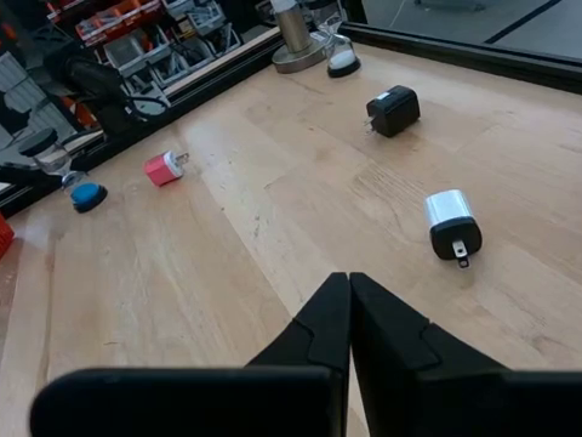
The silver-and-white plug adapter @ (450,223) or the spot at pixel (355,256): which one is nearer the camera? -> the silver-and-white plug adapter @ (450,223)
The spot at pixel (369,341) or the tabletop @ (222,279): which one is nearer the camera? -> the spot at pixel (369,341)
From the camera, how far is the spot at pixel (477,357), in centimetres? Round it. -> approx. 6 cm
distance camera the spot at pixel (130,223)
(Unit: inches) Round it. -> approx. 18 in
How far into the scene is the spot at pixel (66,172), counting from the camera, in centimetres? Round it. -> approx. 51 cm
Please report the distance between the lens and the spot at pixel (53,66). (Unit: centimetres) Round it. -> approx. 53 cm
